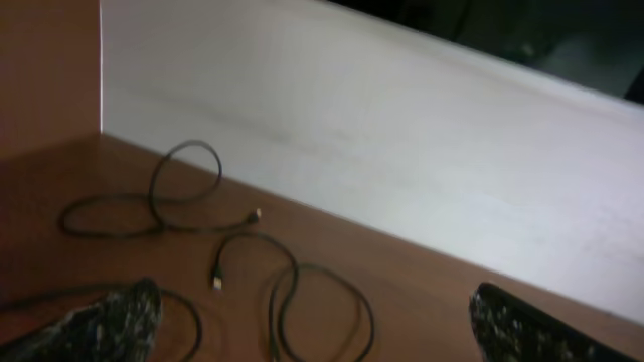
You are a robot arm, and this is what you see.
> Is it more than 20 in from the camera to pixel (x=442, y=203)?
Yep.
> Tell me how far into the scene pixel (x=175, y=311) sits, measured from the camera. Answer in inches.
15.2 in.
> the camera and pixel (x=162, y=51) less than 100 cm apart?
Yep.
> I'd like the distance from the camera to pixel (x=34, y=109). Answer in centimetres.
56.3 cm.
